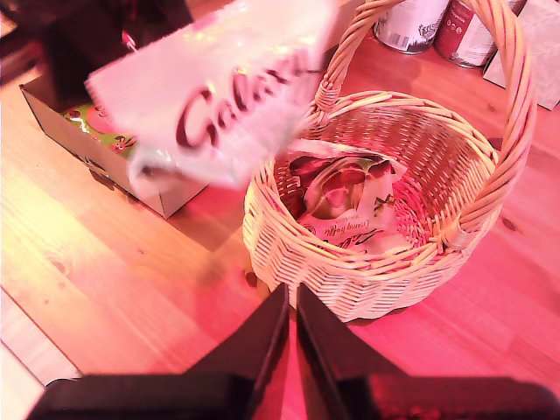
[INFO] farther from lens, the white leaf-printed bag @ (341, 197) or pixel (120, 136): Pixel (120, 136).
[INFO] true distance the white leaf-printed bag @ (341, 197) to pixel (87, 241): 251 mm.
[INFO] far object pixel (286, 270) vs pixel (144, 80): Pixel (286, 270).
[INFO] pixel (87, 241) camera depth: 390 mm.
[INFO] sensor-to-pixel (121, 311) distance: 353 mm.
